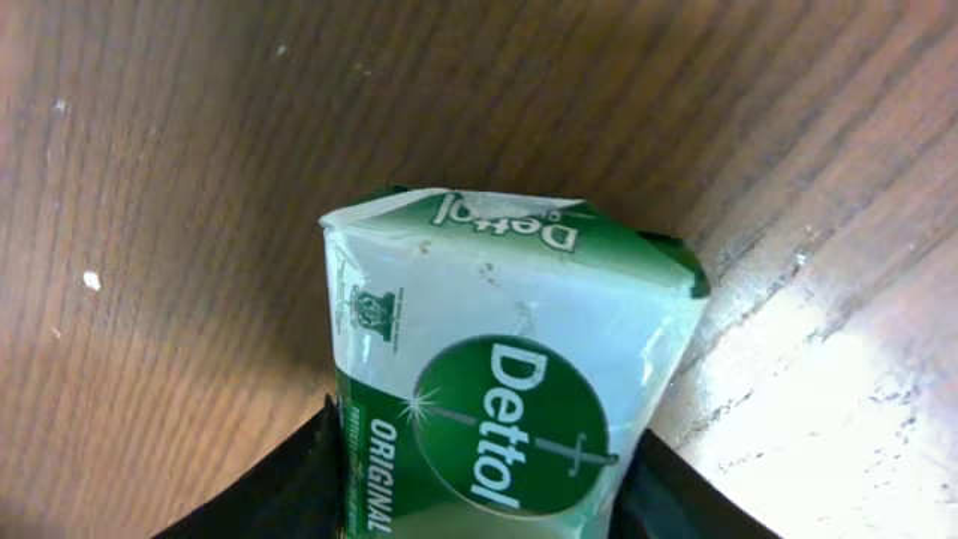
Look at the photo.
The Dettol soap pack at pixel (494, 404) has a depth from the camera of 69 mm.
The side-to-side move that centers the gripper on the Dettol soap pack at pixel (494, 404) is 3 mm to the right.
